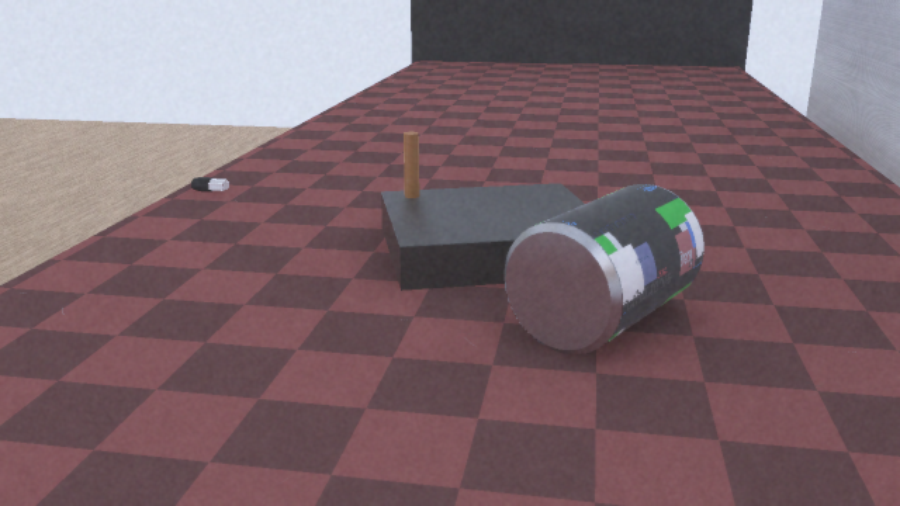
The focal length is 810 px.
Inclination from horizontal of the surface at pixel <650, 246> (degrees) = 57
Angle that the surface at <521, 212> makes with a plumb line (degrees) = 90
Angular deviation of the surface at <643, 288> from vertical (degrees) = 4
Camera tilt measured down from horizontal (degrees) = 20
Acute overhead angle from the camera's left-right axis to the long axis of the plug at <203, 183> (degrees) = 15
